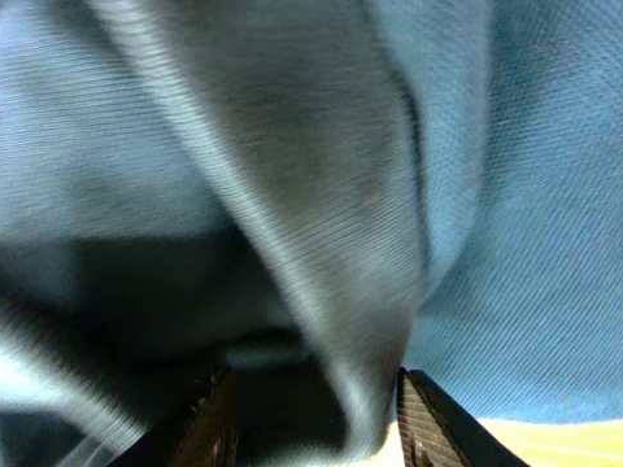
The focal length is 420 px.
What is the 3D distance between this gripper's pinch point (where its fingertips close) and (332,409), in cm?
1.1

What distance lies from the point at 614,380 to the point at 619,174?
2.04 inches

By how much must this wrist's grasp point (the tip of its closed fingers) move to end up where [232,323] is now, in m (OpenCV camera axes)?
(-0.022, -0.013, 0.008)

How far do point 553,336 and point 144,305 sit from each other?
97 millimetres

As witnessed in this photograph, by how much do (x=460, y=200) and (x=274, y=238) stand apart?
0.042 m

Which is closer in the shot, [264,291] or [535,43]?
[535,43]

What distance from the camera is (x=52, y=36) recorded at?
0.081m

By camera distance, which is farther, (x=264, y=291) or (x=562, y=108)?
(x=264, y=291)

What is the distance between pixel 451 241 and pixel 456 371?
36 millimetres

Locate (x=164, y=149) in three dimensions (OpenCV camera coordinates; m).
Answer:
(-0.030, -0.017, 0.088)

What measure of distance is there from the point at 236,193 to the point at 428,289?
2.05 inches

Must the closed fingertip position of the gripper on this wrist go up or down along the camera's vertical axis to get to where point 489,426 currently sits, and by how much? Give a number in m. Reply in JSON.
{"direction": "down", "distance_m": 0.041}

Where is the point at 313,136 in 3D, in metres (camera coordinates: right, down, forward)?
(0.000, -0.020, 0.085)

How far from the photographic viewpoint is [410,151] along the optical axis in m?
0.089

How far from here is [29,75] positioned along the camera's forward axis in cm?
8.3

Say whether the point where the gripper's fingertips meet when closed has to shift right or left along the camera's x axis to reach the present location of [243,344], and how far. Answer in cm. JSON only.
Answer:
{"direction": "left", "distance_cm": 2.0}

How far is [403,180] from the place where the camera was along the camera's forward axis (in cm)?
9.0

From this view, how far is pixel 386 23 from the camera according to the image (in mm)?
82

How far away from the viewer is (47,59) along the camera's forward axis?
8.2 centimetres

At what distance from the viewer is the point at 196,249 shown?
0.323 feet

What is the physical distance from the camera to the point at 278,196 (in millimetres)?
85

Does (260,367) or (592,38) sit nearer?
(592,38)

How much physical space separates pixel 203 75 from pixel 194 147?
14 mm

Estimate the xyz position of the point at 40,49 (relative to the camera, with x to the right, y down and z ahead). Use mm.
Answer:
(-52, -35, 82)

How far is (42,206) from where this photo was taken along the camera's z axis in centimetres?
9.0
